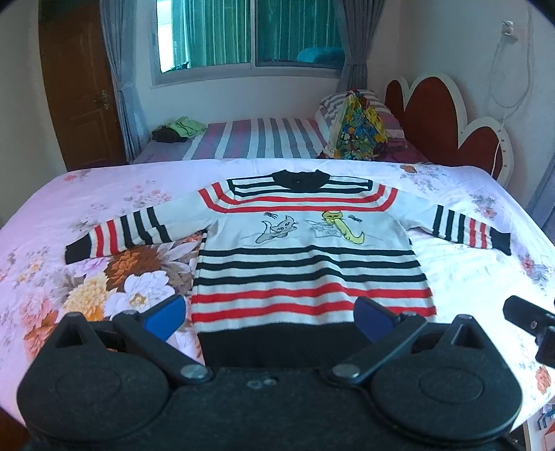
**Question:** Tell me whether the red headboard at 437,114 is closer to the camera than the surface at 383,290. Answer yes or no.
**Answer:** no

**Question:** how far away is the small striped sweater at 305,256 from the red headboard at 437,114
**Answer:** Measured point to point, the red headboard at 437,114 and the small striped sweater at 305,256 are 142 centimeters apart.

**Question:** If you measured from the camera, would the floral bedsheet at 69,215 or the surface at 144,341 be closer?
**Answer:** Between the surface at 144,341 and the floral bedsheet at 69,215, the nearer to the camera turns out to be the surface at 144,341.

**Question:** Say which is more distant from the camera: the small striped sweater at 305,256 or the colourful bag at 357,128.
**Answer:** Comparing how far the small striped sweater at 305,256 and the colourful bag at 357,128 are from the camera, the farther is the colourful bag.

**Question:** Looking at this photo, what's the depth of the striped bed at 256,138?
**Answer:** The striped bed at 256,138 lies at roughly 160 centimeters from the camera.

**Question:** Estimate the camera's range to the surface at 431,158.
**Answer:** In this image, the depth of the surface at 431,158 is roughly 133 centimeters.

